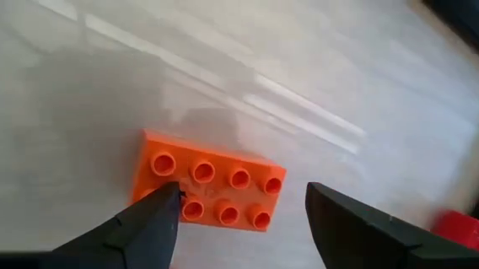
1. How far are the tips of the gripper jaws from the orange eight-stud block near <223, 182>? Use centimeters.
0.8 cm
